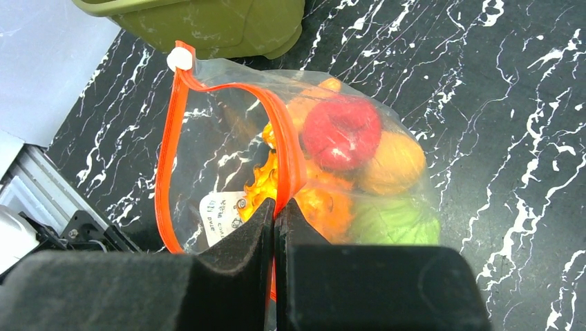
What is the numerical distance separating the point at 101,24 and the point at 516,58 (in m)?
0.674

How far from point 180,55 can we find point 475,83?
12.90 inches

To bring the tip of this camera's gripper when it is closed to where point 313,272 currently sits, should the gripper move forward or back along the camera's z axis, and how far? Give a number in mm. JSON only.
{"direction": "back", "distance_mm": 111}

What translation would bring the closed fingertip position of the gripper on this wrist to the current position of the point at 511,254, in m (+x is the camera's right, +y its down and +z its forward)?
(0.234, 0.072, 0.158)

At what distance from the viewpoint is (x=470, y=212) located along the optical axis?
326 mm

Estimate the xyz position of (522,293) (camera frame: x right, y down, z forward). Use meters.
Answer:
(0.230, 0.126, 0.298)

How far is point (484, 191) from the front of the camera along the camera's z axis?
0.326 m

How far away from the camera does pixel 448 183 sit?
33.9 centimetres

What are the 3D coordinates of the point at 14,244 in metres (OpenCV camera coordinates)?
(-0.306, 0.084, 0.326)

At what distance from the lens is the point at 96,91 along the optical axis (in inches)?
21.88

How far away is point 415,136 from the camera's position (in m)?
0.360

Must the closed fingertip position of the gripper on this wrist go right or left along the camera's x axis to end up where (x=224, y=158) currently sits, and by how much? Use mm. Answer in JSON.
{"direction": "left", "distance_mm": 93}

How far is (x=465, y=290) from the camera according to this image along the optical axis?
0.031m

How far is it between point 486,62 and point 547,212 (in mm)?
181

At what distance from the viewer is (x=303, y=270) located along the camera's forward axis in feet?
0.132

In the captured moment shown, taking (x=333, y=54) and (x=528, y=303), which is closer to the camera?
(x=528, y=303)

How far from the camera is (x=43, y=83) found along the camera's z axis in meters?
0.547

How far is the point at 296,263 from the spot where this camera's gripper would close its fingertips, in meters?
0.108

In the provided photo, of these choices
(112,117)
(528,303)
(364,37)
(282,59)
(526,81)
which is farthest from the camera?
(112,117)

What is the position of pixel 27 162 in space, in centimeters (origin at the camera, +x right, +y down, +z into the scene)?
(-52.1, -1.2, 58.0)

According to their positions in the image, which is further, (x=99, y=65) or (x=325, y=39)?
(x=99, y=65)

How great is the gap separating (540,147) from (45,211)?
75.3 cm

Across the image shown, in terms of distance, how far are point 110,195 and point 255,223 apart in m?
0.483

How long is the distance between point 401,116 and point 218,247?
1.102 feet

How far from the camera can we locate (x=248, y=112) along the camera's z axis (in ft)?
1.443

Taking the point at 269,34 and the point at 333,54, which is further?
the point at 333,54

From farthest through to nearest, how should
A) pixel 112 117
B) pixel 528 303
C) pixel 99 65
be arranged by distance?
pixel 99 65 → pixel 112 117 → pixel 528 303
